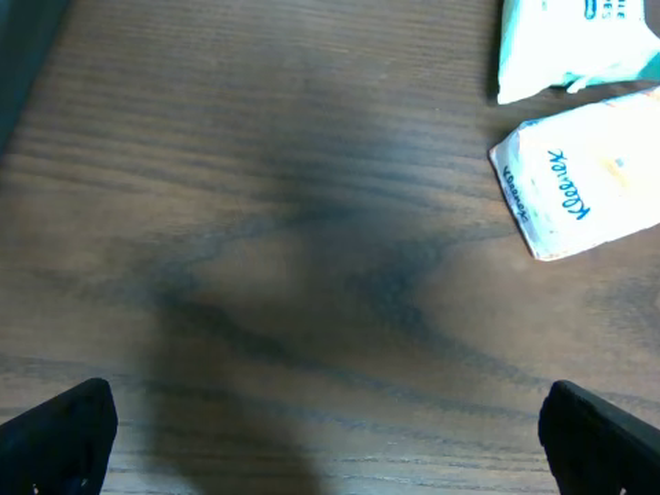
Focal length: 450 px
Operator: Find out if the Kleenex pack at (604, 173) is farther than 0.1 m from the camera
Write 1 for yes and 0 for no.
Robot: 1
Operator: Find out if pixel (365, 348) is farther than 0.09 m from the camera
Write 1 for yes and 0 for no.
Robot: 1
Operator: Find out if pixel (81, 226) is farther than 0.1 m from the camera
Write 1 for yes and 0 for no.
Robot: 1
